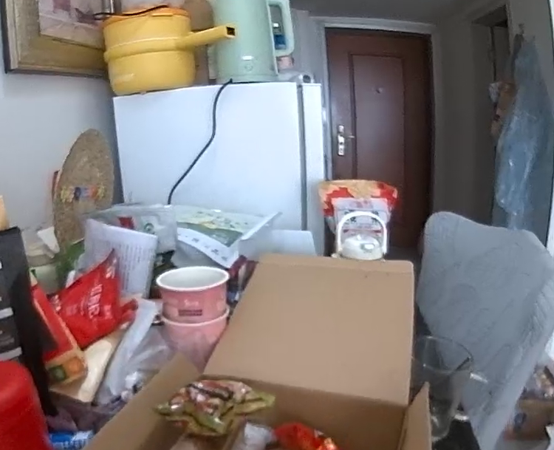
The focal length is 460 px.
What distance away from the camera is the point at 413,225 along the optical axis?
3955 millimetres

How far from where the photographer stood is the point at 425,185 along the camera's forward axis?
12.731ft

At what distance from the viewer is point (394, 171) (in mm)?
3886

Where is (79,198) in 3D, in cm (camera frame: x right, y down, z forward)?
(-33.5, -5.8, 73.9)

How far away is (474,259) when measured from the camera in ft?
2.63

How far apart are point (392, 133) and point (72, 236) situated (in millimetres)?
3495

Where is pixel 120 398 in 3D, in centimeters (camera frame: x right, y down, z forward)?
(-18.0, 19.7, 47.4)

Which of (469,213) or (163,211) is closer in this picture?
(163,211)

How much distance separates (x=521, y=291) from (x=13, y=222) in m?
0.90

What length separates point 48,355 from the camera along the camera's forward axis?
1.502 feet

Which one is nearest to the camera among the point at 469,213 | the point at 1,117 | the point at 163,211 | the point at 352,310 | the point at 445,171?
the point at 352,310

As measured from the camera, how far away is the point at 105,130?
3.853ft

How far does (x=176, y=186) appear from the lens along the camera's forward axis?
3.628 feet

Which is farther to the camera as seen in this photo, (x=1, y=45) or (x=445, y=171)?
(x=445, y=171)

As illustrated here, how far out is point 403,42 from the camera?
365.1 centimetres

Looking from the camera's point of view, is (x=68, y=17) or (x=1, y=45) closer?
(x=1, y=45)

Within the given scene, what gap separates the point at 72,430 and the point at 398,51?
3.90m

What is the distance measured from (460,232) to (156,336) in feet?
2.10

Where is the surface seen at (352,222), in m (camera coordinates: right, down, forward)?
(0.138, -0.008, 0.827)

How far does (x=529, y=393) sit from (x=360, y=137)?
2774mm

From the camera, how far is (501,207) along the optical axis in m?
2.03

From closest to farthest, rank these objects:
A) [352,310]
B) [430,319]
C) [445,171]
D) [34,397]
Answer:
[34,397]
[352,310]
[430,319]
[445,171]

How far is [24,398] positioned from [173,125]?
0.83 metres
